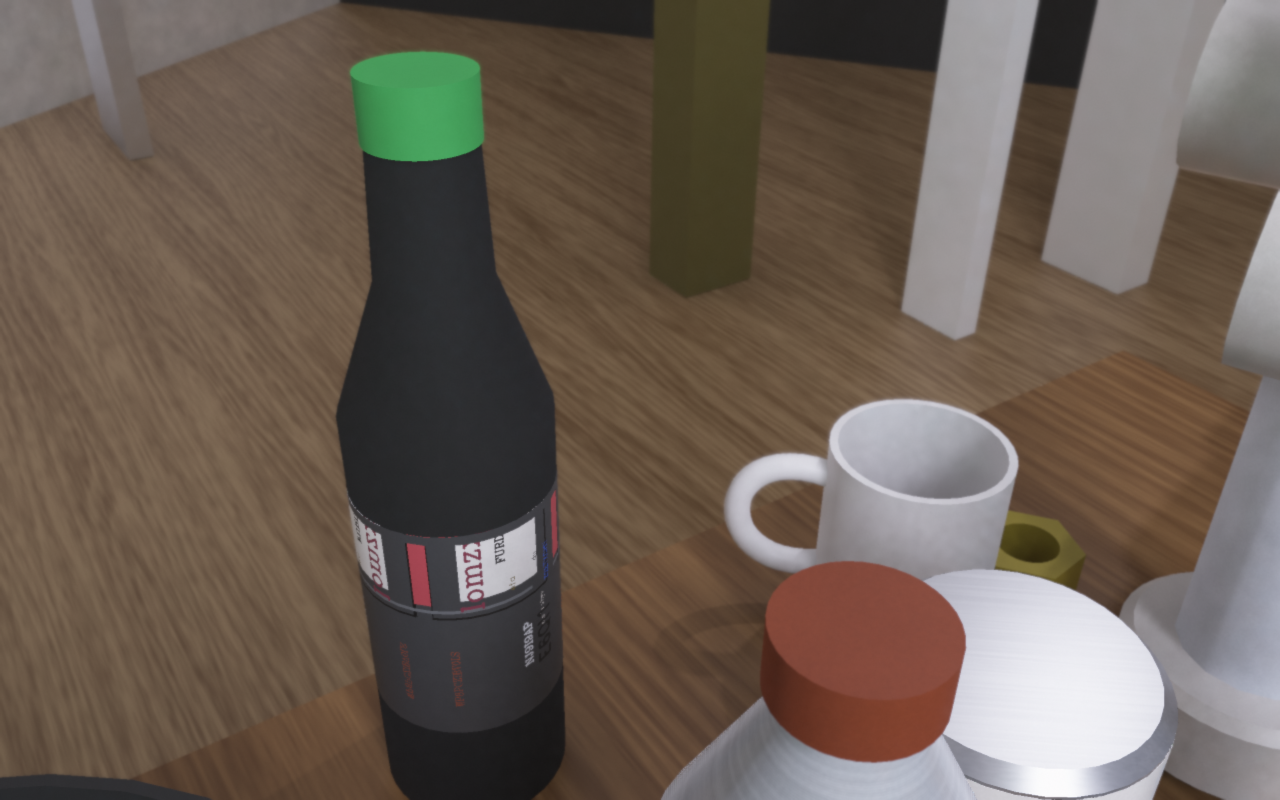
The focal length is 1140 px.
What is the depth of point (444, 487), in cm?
29.4
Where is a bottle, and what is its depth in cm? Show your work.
Position in the image: (449, 456)
Opposite edges: (338, 431), (554, 422)
Apparent size = √((554 − 338)² + (431 − 422)²) = 216 px
Real size ≈ 5.7 cm
Distance from the camera = focal length × real size ÷ apparent size = 1140 × 5.7 ÷ 216 = 30.1 cm
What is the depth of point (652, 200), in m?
2.000
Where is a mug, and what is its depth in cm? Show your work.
Position in the image: (883, 517)
Opposite edges: (732, 480), (1011, 494)
Apparent size = √((1011 − 732)² + (494 − 480)²) = 279 px
Real size ≈ 9.9 cm
Distance from the camera = focal length × real size ÷ apparent size = 1140 × 9.9 ÷ 279 = 40.5 cm
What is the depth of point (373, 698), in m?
0.407
